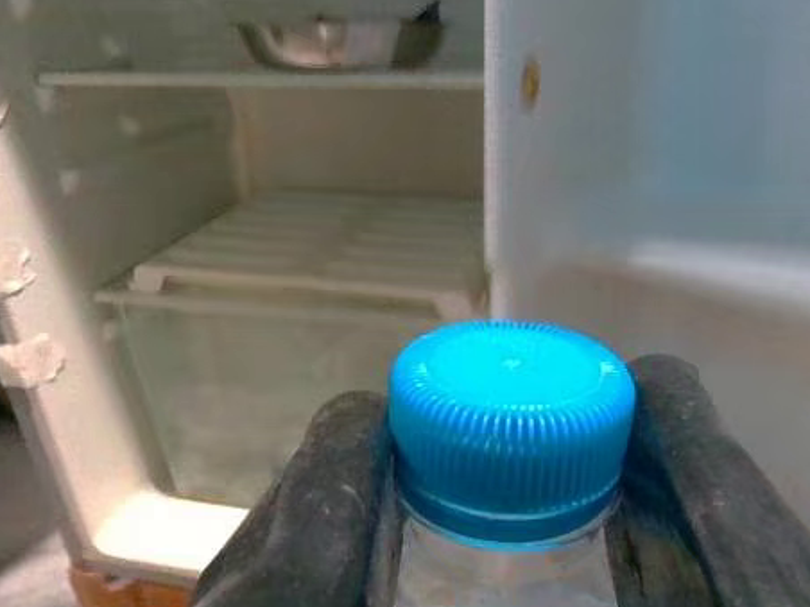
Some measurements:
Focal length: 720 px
Prompt: Before I do anything, I need to know how wide the blue cap is. (in inches)
Response: around 1.1 in

Prompt: Need depth of the blue cap from the camera. (in inches)
Response: around 2.9 in

Prompt: Tell me how far it is between the blue cap and the metal bowl. (in inches)
Response: around 18.0 in

Prompt: What's the range from the camera to the metal bowl, in inches?
Response: around 18.4 in

